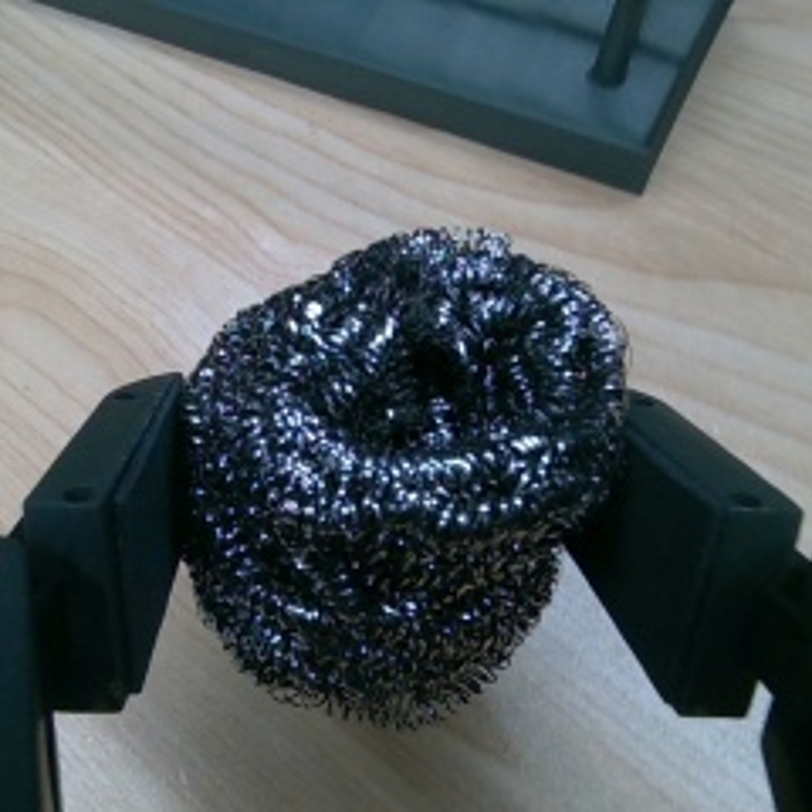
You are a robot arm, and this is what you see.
Prompt: Looking at the round steel-wool scourer, how wide is it, in mm? Digits only.
Response: 46

Prompt: please estimate depth for the round steel-wool scourer
Give it in mm. Digits only.
Response: 86

